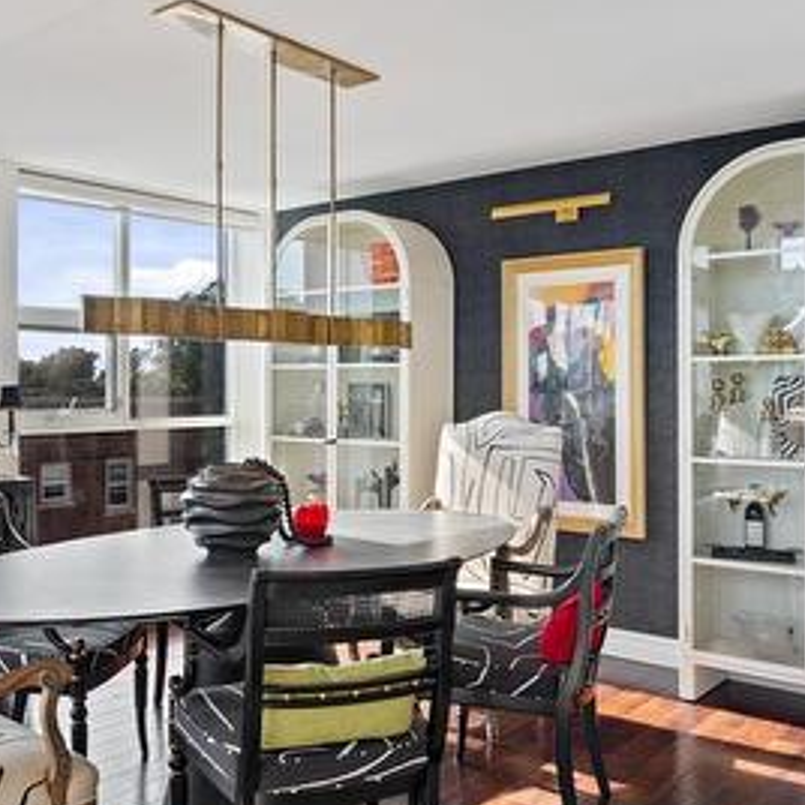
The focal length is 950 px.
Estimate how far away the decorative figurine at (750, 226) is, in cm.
412.5
